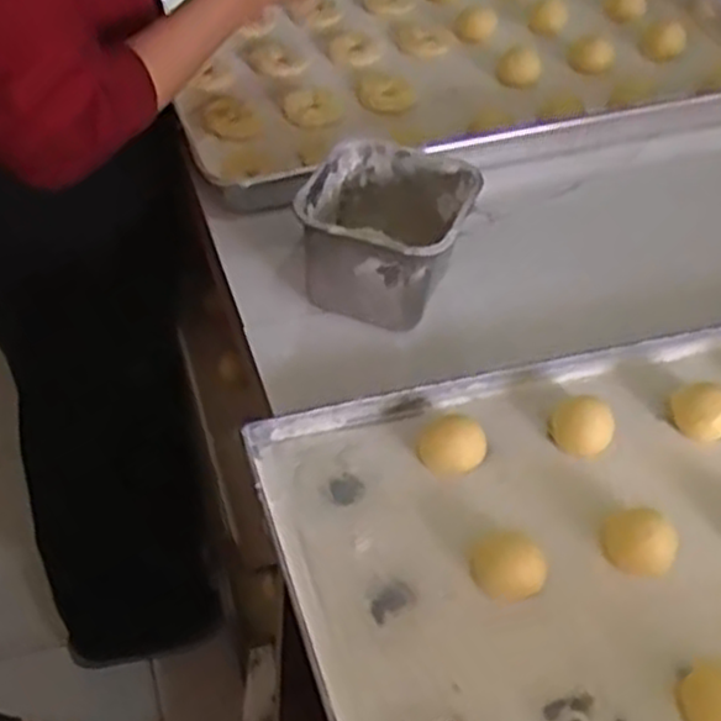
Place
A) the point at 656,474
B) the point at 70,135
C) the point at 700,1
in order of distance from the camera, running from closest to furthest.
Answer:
the point at 656,474
the point at 70,135
the point at 700,1

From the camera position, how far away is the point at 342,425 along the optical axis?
62.1 cm

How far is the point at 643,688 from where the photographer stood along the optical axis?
0.508 meters

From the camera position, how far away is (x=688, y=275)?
798mm

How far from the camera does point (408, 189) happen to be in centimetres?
72.2

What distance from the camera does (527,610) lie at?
531mm

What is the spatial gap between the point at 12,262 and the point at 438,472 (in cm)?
45.2

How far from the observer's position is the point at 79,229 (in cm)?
79.5

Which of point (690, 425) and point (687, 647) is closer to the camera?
point (687, 647)

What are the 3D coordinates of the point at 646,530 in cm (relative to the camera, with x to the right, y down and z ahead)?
(17.1, 10.4, 55.4)

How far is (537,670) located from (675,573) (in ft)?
0.371

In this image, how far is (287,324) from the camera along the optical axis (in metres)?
0.685

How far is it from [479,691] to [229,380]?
513 millimetres

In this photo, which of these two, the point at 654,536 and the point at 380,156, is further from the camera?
the point at 380,156

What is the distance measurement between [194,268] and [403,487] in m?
0.388

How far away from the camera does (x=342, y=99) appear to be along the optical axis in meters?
0.894

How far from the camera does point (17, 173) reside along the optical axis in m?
0.702

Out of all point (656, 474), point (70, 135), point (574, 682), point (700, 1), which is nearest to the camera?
point (574, 682)

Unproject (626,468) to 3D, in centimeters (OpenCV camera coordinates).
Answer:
(17.5, 7.4, 61.3)

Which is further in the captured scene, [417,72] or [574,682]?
[417,72]

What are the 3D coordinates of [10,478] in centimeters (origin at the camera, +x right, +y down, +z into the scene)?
(-61.7, 20.6, 149.6)

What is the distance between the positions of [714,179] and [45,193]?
0.583m

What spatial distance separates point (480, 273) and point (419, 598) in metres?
0.307
